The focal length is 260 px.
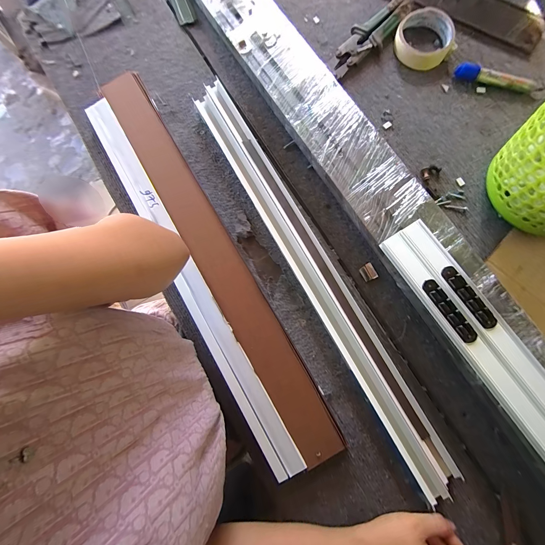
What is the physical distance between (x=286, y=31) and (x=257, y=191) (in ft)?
0.884

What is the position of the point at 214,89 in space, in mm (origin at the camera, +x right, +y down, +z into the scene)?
(-98, -309, 444)

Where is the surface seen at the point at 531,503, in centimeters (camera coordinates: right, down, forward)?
(31.9, 28.5, 32.4)

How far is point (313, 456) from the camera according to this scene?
1.125ft

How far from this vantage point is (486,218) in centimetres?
39.1

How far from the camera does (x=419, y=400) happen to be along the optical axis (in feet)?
1.147

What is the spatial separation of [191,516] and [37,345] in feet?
0.550

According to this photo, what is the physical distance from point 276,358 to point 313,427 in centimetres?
10.4

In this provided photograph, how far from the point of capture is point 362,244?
395 millimetres

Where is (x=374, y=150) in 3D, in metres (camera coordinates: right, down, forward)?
(0.144, -0.170, 0.368)

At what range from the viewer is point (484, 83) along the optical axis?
1.378 feet

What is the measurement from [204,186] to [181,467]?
37.3cm

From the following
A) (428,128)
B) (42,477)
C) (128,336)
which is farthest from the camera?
(428,128)

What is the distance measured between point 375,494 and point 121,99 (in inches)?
27.57

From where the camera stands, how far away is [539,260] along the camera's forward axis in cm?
37.2

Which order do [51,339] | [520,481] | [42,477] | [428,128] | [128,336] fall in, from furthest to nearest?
[428,128], [520,481], [128,336], [51,339], [42,477]

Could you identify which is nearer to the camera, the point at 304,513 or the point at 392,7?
the point at 304,513

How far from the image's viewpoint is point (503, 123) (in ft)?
1.360

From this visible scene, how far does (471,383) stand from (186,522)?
1.088ft

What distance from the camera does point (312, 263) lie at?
391 mm

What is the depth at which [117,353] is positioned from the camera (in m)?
0.213

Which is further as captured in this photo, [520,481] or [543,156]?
[520,481]

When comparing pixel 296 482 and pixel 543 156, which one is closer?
pixel 543 156
